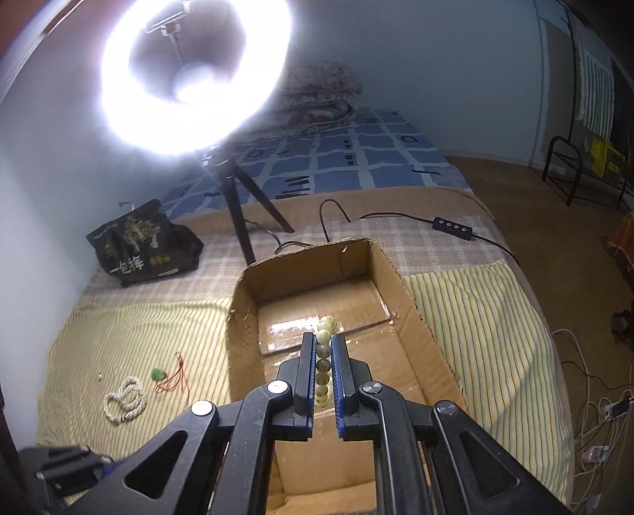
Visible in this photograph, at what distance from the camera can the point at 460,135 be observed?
1.250 metres

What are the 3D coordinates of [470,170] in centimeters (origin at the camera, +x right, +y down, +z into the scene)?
(94.7, -65.5, 120.6)

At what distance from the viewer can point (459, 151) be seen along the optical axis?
1.337m

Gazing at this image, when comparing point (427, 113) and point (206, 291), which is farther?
point (427, 113)

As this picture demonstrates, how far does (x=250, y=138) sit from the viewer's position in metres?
0.939

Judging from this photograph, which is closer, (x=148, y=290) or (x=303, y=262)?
(x=303, y=262)

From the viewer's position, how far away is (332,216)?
0.437 meters

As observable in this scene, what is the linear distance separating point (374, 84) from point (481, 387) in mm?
1543

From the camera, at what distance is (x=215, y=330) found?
0.304m

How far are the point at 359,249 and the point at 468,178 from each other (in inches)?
50.83

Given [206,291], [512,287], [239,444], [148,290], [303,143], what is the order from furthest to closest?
[303,143], [148,290], [206,291], [512,287], [239,444]

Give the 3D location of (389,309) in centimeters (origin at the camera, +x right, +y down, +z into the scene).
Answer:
(8.1, 4.0, 27.2)

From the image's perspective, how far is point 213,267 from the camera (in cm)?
39.9

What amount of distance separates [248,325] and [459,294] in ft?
0.866

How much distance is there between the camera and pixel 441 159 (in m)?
0.614

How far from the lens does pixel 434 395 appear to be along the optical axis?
0.605 ft

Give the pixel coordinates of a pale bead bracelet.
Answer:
(322, 356)

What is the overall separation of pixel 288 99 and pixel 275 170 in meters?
0.425
